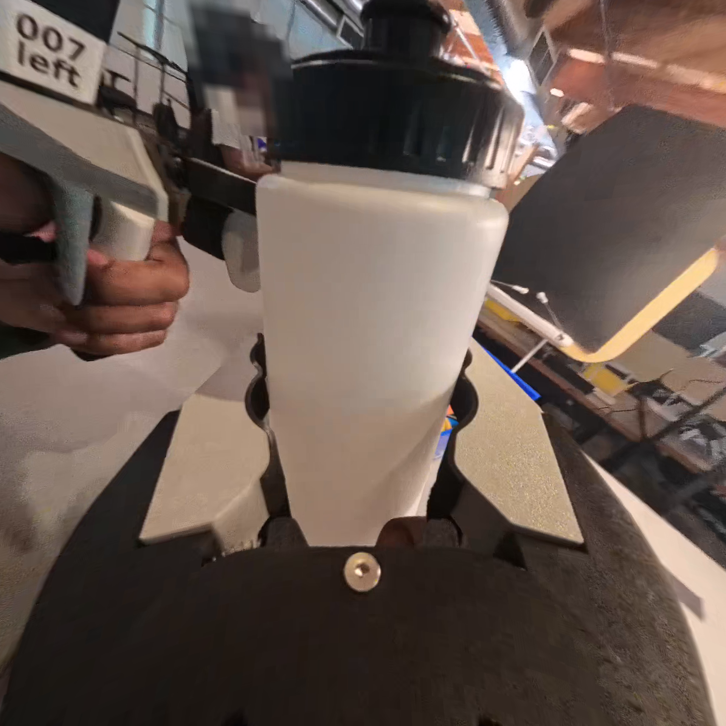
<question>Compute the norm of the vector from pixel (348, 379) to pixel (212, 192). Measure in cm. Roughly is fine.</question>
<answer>14</answer>
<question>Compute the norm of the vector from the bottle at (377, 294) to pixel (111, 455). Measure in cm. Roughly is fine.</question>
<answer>26</answer>
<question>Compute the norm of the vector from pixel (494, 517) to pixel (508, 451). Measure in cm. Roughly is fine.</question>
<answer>2</answer>
